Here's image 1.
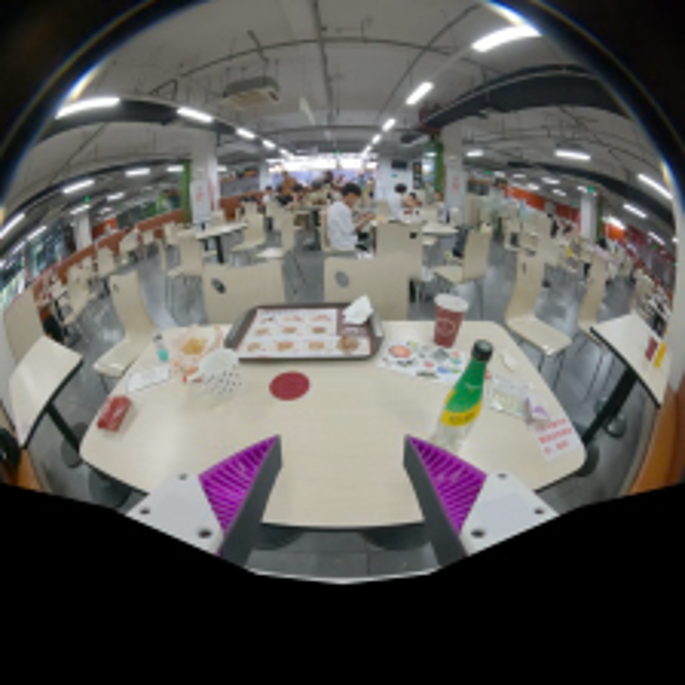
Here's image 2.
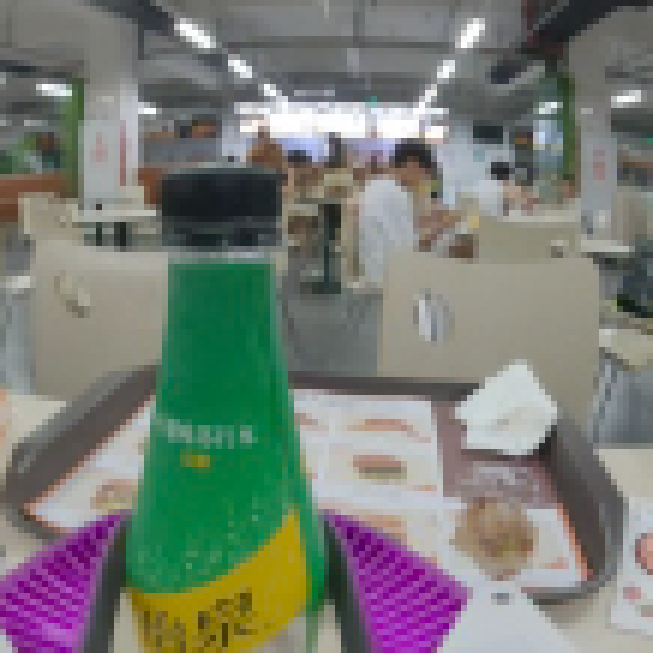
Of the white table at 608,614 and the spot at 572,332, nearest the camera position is the white table at 608,614.
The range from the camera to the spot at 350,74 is 7.05 m.
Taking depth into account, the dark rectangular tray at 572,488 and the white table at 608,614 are 0.11 m apart.
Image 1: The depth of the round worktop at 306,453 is 0.43 m.
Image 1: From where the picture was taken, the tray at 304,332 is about 0.76 m away.
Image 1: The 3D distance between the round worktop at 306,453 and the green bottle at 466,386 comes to 0.28 m.
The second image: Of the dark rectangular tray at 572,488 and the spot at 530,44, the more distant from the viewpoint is the spot at 530,44.
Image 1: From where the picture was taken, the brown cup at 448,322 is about 0.65 m away.
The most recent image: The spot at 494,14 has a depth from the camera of 5.63 m.
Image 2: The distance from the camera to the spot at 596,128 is 5.72 m.
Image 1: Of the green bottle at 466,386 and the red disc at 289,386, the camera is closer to the green bottle.
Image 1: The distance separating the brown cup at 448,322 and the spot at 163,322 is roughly 2.87 m.
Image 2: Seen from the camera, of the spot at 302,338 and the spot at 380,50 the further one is the spot at 380,50.
